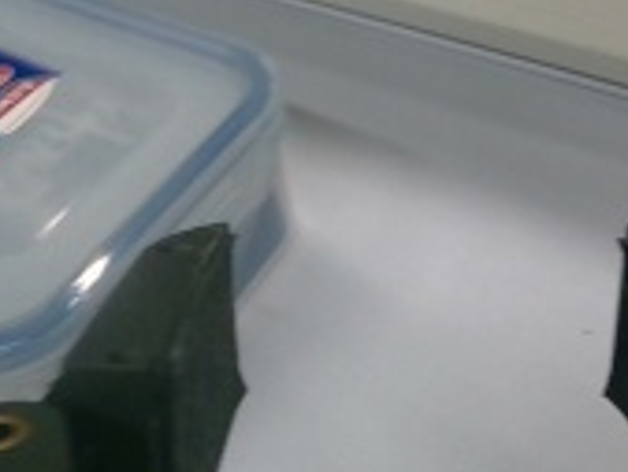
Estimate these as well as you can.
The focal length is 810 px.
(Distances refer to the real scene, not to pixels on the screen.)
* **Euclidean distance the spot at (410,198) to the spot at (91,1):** 91 mm.
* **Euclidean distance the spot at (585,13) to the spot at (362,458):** 145 mm.
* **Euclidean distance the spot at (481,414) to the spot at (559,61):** 112 mm.
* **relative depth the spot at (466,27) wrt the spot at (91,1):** 42 mm.
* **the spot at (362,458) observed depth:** 165 mm.
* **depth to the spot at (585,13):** 229 mm.
